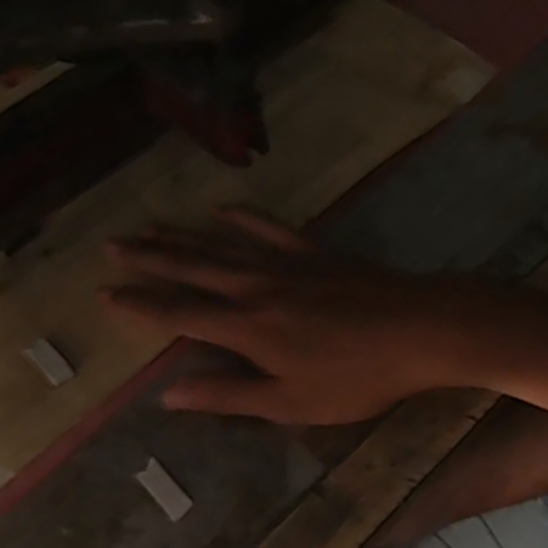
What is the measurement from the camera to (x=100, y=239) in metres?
0.436

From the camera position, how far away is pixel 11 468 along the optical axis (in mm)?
369

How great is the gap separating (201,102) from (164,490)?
18.5cm

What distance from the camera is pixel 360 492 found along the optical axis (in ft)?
1.140

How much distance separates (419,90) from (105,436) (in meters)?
0.309

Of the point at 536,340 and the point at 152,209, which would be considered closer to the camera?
the point at 536,340

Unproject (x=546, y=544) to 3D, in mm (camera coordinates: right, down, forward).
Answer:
(443, 441, 1152)

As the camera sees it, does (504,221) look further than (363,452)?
Yes

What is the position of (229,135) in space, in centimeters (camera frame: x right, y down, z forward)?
(-2.2, -6.8, 36.4)

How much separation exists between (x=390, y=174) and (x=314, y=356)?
0.162 meters

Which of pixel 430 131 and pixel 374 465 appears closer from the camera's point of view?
pixel 374 465

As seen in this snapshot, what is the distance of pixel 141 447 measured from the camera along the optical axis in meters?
0.363

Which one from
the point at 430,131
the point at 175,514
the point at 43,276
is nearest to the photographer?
the point at 175,514

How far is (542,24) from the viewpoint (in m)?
0.518

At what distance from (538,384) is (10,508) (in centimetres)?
26.1

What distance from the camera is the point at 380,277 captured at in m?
0.359

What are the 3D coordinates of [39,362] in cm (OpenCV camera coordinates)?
(-12.3, 4.7, 39.3)

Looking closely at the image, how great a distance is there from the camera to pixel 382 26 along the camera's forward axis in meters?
0.542

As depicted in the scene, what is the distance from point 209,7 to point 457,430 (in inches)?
9.10

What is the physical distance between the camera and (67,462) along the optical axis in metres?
0.366

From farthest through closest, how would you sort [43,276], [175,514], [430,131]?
[430,131], [43,276], [175,514]

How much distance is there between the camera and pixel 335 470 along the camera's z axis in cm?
35.6
